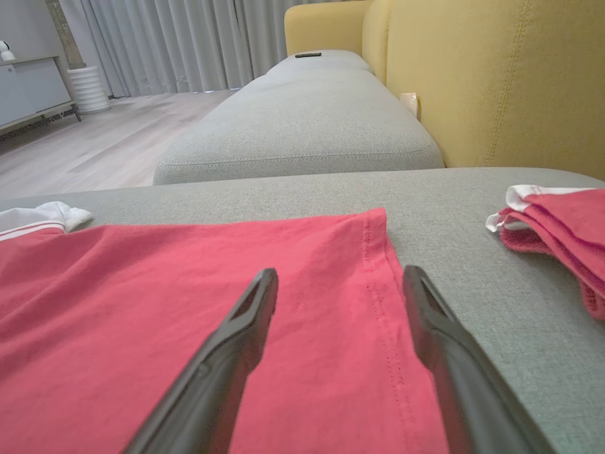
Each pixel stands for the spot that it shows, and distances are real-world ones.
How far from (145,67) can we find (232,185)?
13.027 feet

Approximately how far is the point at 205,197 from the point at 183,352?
0.205 m

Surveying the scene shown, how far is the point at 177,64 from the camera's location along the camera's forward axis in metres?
3.573

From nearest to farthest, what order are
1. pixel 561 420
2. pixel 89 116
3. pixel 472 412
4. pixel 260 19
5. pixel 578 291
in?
pixel 472 412
pixel 561 420
pixel 578 291
pixel 89 116
pixel 260 19

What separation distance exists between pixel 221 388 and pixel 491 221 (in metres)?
0.234

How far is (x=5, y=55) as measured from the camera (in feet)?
8.257

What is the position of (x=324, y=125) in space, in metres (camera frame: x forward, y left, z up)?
(0.617, -0.044, 0.196)

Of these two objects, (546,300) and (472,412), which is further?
(546,300)

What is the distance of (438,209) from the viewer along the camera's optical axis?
0.268 metres

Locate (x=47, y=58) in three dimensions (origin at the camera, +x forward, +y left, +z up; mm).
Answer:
(2496, 1880, 1245)

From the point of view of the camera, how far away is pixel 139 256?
8.66 inches

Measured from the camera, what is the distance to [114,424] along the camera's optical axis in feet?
0.440

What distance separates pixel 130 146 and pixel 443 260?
217.8 cm

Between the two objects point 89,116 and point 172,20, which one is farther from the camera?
point 172,20

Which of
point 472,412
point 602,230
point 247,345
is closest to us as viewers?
point 472,412

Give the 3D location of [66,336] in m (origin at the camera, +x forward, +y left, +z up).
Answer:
(0.175, 0.129, -0.060)

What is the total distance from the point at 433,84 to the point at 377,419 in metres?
0.748

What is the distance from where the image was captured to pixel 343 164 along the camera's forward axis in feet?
1.809

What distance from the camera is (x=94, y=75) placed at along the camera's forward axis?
9.924 feet

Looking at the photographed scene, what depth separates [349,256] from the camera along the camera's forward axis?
0.667 feet

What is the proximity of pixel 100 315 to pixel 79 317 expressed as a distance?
0.46 inches

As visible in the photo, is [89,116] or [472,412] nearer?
[472,412]

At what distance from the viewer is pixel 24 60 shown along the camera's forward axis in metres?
2.290
